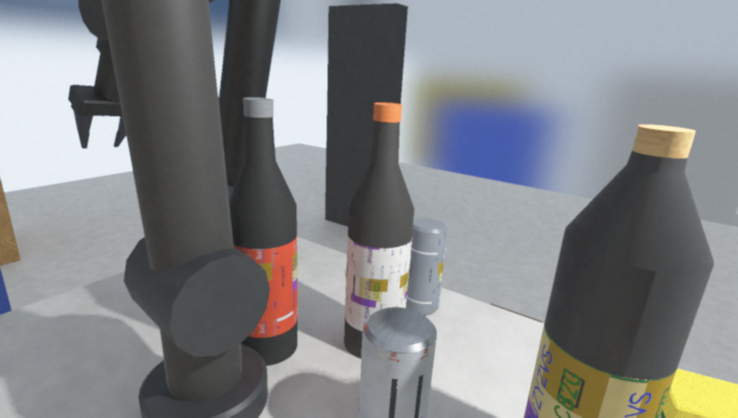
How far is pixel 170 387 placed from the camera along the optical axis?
39.1 centimetres

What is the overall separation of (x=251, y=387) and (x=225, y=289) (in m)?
0.121

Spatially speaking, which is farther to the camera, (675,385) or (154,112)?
(675,385)

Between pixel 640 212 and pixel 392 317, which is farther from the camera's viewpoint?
pixel 392 317

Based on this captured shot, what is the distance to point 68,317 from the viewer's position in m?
0.558

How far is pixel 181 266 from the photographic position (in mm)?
338

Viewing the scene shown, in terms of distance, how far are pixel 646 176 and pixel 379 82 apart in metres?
2.700

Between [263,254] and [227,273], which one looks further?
[263,254]

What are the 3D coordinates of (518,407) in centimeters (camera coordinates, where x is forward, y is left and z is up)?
(44.7, -16.0, -21.3)

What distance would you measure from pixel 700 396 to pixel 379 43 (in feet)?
8.760

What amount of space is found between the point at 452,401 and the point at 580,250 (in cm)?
25.7

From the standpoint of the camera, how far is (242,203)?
0.430 m

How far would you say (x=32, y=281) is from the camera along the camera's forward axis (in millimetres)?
2291

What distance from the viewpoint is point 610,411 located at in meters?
0.282

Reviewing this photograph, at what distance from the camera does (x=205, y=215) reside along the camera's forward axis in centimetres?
33.6

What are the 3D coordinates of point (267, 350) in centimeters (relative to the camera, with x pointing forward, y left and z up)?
(48.2, 11.7, -16.4)

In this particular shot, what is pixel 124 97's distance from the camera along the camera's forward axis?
0.299 meters
